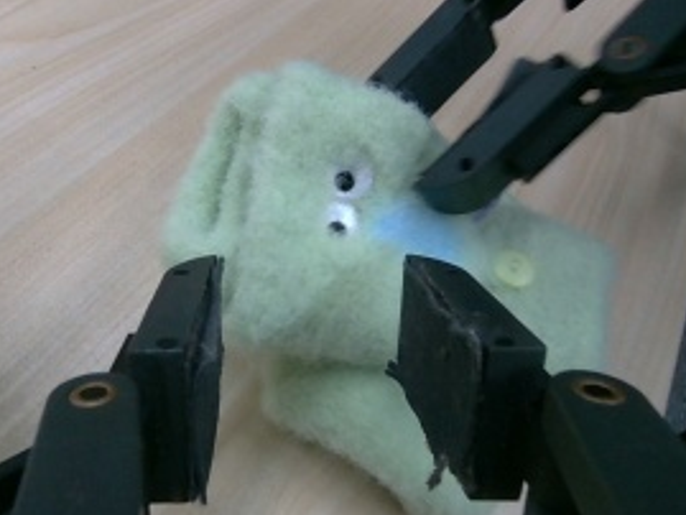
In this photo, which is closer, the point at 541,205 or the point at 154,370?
the point at 154,370

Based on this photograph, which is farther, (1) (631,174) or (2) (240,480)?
(1) (631,174)

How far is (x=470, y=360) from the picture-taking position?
0.238 ft

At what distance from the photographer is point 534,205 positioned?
221 mm

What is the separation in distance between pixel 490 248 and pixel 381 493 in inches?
2.63

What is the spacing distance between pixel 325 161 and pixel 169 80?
108 millimetres

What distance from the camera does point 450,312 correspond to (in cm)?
8.0

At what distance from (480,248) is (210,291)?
64 mm

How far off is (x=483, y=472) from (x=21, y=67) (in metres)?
0.189

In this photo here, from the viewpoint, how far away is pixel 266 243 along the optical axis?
0.368ft

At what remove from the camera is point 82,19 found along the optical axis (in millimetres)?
199

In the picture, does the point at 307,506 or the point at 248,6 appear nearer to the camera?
the point at 307,506

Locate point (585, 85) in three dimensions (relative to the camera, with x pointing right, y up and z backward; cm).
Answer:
(4.8, 3.4, -11.7)

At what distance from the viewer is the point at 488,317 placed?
77mm

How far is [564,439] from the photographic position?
0.063m

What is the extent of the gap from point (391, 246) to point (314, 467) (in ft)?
0.199

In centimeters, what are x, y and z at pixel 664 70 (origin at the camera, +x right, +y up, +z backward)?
(6.1, 3.6, -11.5)

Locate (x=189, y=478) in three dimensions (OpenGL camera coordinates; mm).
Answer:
(-19, -28, -68)

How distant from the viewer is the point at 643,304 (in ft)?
0.692

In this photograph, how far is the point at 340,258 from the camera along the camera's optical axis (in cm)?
11.6

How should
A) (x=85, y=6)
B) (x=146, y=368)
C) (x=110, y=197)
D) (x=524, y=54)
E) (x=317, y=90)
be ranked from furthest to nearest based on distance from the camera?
(x=524, y=54) > (x=85, y=6) > (x=110, y=197) > (x=317, y=90) > (x=146, y=368)

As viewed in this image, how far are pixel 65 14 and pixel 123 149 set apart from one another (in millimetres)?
72

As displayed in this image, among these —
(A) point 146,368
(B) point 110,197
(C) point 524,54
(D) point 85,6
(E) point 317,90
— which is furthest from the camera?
(C) point 524,54
